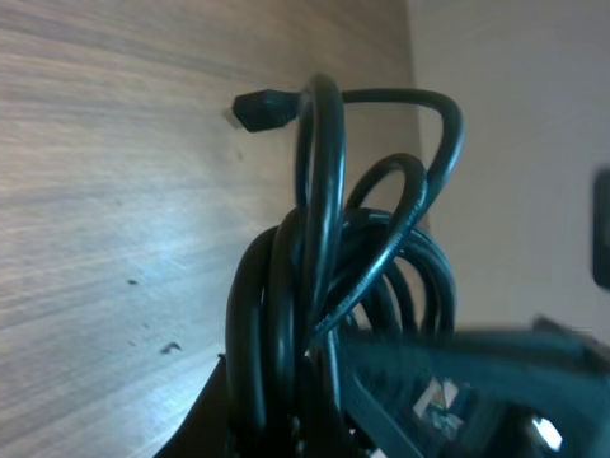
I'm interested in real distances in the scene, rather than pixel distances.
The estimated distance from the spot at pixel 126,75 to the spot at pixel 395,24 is 603 mm.
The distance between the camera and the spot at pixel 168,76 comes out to 320 mm.
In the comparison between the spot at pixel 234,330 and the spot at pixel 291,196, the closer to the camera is the spot at pixel 234,330.
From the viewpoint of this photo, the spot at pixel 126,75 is 288 mm away.
